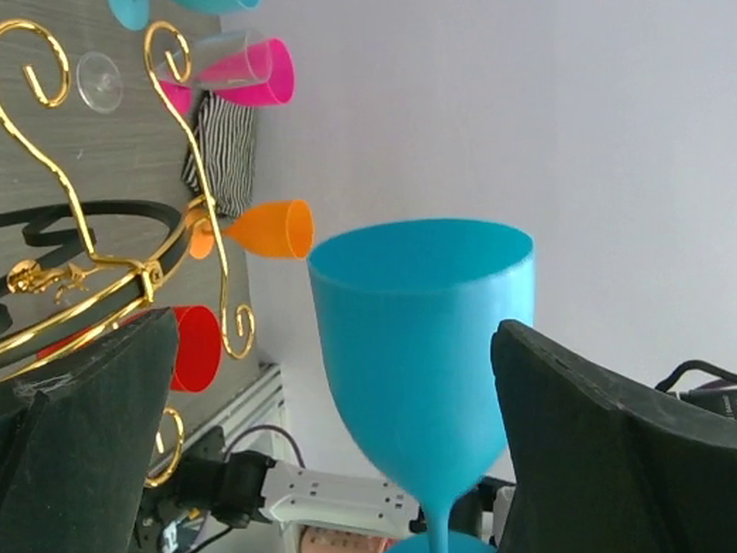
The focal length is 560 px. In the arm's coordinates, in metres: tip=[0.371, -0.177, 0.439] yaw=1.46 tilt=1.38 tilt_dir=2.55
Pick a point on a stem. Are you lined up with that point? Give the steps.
Stem: pixel (435, 521)
Where the gripper would land if it went straight down: left of the image
Offset right in the image ≈ 0.100 m
Offset up in the image ≈ -0.080 m
Image right, in the arm's axes = (cos(yaw), sin(yaw)) = (cos(1.46), sin(1.46)) = (0.111, 0.994)
Image up, in the arm's axes = (-sin(yaw), cos(yaw)) = (-0.994, 0.111)
Move = offset right × image right + offset up × image up = 0.100 × (0.111, 0.994) + (-0.080) × (-0.994, 0.111) = (0.091, 0.091) m
Target = tip + move = (0.371, -0.177) + (0.091, 0.091) = (0.462, -0.086) m
Length of the move = √(0.091² + 0.091²) = 0.129 m
Lined up (within 0.02 m)? 0.129 ≥ 0.02, so no
